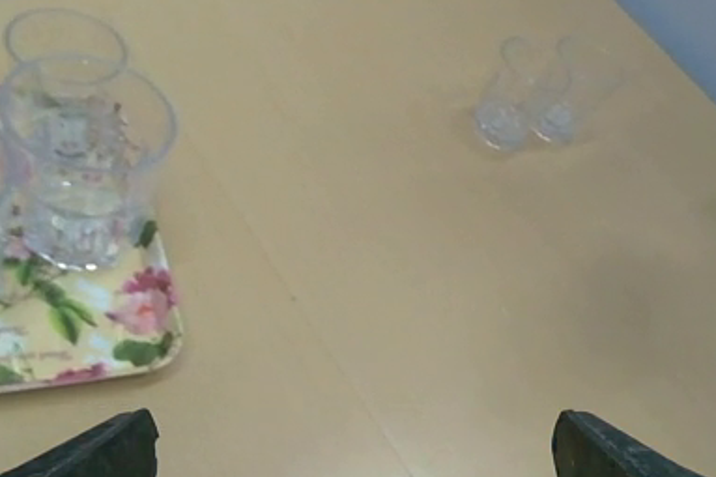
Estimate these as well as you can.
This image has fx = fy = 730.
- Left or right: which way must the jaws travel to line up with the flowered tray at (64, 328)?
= left
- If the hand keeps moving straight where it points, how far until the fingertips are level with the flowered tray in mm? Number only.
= 171
